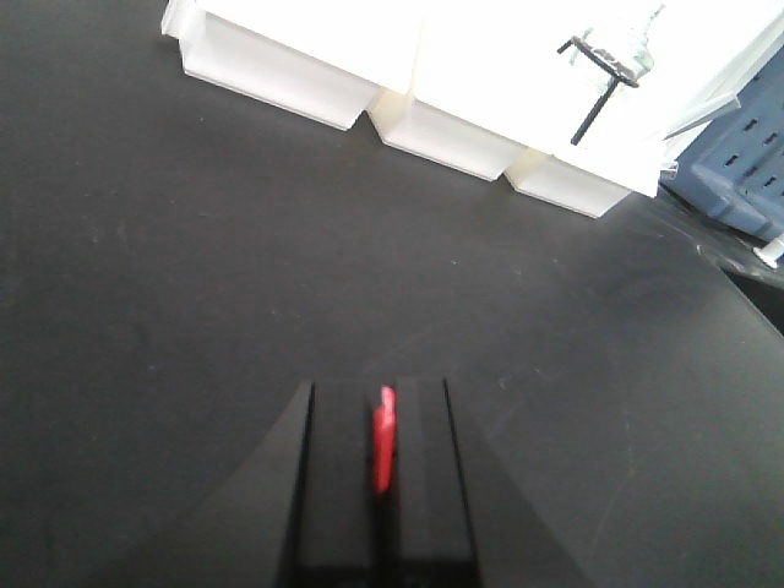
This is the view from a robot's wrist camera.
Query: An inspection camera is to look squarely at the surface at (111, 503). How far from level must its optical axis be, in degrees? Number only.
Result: 90
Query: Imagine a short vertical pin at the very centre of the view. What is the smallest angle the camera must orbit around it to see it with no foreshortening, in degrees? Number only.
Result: 33
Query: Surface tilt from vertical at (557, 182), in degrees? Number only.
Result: 7
